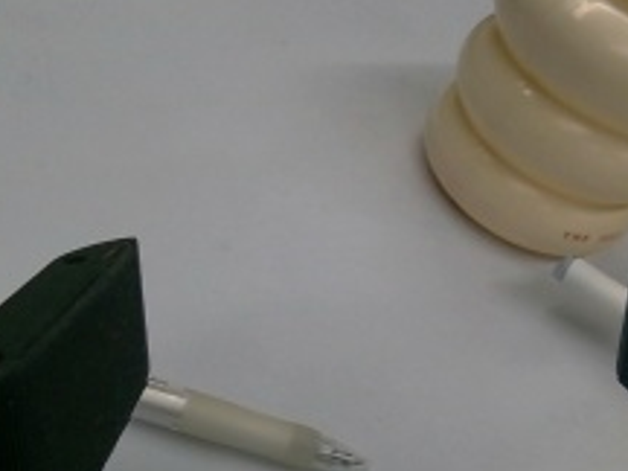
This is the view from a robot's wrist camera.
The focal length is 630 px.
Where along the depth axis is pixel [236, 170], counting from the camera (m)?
0.247 meters
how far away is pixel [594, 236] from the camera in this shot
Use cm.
24.9 centimeters
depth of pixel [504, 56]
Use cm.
23.2 centimeters
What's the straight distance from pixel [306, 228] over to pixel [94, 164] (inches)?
3.1 inches
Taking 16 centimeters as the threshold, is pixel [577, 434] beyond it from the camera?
yes
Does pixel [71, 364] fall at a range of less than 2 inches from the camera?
no
